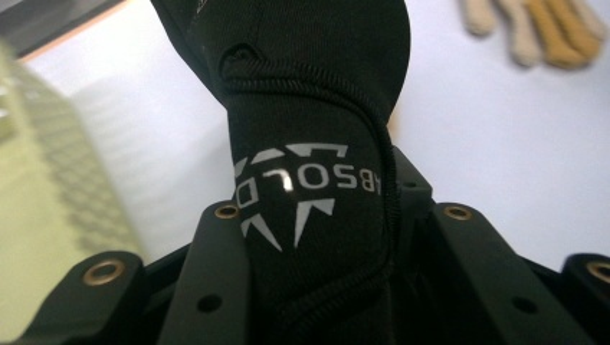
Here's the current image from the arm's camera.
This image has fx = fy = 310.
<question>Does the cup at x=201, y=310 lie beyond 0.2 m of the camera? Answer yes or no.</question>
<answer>Not found</answer>
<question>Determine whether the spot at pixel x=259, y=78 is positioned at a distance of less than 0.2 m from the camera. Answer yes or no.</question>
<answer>Yes</answer>
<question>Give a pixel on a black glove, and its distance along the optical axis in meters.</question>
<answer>x=317, y=135, 0.073 m</answer>
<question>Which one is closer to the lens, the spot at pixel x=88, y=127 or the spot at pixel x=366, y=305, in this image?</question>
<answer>spot at pixel x=366, y=305</answer>
